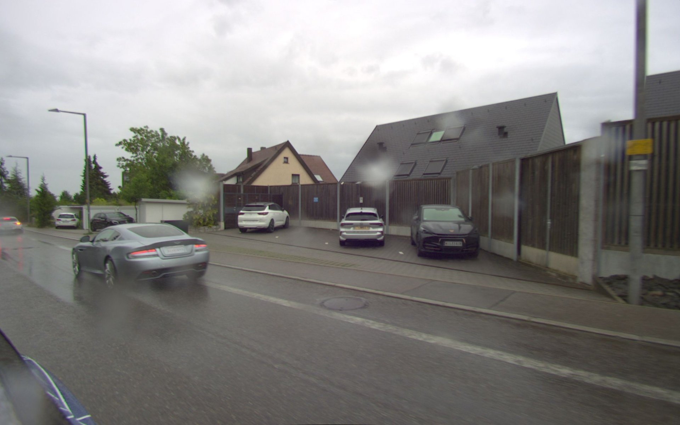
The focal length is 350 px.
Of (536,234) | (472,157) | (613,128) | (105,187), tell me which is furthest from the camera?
(105,187)

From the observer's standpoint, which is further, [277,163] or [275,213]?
[277,163]

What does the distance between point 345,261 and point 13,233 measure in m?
30.0

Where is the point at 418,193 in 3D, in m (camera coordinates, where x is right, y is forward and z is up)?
(3.95, 16.73, 0.80)

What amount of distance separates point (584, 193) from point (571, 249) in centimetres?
142

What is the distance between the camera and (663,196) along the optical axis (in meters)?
6.52

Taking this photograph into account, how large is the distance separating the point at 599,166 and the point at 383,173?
22341 millimetres

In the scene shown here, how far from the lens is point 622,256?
6.91 m

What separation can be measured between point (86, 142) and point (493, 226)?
26.1 m

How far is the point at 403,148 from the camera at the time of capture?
30107mm

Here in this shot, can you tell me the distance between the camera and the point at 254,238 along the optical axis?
1704cm

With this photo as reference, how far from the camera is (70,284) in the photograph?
7.93 metres

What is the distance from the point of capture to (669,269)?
6.32m

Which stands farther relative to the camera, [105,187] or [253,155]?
[105,187]

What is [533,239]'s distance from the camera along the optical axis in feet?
31.6

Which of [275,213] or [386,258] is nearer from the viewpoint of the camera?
[386,258]

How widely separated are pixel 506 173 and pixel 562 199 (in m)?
2.72

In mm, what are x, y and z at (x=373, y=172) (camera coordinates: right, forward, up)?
(3284, 30253, 3211)

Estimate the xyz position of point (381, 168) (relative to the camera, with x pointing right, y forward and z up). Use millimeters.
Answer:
(3925, 29719, 3527)

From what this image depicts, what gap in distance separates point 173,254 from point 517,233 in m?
9.14

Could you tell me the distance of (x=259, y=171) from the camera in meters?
37.7

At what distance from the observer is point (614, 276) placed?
22.9 ft

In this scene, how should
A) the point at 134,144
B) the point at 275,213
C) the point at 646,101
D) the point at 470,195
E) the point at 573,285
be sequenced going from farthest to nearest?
the point at 134,144 → the point at 275,213 → the point at 470,195 → the point at 573,285 → the point at 646,101
